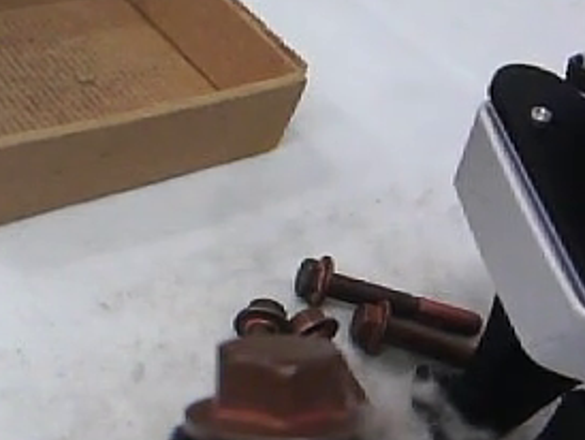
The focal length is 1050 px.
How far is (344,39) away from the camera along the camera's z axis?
562 millimetres

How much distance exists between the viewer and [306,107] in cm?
50.1

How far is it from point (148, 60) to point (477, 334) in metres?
0.20

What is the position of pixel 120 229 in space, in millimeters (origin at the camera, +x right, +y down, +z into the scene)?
(-66, 4, 399)

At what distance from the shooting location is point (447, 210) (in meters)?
0.47

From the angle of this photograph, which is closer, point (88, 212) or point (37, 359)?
point (37, 359)

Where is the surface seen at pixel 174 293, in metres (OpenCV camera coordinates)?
(-0.043, 0.027, 0.383)

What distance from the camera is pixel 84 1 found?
20.16 inches

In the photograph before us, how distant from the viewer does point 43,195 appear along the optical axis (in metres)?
0.39

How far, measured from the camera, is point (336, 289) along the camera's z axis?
1.295ft

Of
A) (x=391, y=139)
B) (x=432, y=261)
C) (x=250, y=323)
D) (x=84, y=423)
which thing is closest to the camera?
(x=84, y=423)

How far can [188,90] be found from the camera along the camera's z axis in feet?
1.58

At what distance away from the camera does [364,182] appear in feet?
1.54

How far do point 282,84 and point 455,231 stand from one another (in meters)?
0.10

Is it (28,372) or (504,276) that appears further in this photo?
(28,372)

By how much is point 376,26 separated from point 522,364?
0.994ft

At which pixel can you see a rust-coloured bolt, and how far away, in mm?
(289, 383), 104 mm
